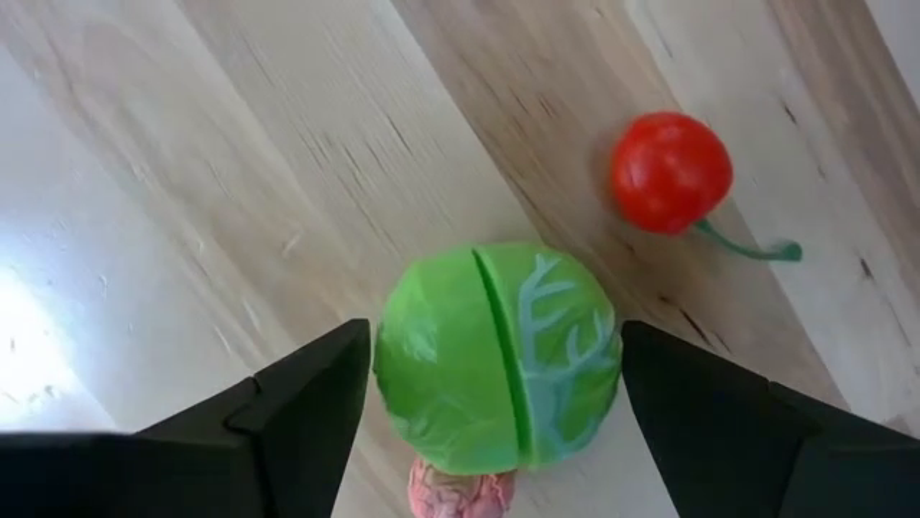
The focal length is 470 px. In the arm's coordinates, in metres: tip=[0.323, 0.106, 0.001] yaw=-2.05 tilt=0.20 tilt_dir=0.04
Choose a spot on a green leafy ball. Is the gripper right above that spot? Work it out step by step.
Green leafy ball: at (496, 351)
Going straight down, the gripper lands at: (506, 344)
Error right in the picture ≈ -0.002 m
Error up in the picture ≈ 0.008 m
Picture right, in the arm's axes = (cos(yaw), sin(yaw)) = (cos(-2.05), sin(-2.05)) = (-0.461, -0.887)
Picture up, in the arm's axes = (-sin(yaw), cos(yaw)) = (0.887, -0.461)
Move = error right × picture right + error up × picture up = -0.002 × (-0.461, -0.887) + 0.008 × (0.887, -0.461) = (0.008, -0.002) m
Target = tip + move = (0.323, 0.106) + (0.008, -0.002) = (0.331, 0.104) m
Length of the move = √(0.008² + (-0.002)²) = 0.008 m
Lined up (within 0.02 m)? 0.008 < 0.02, so yes
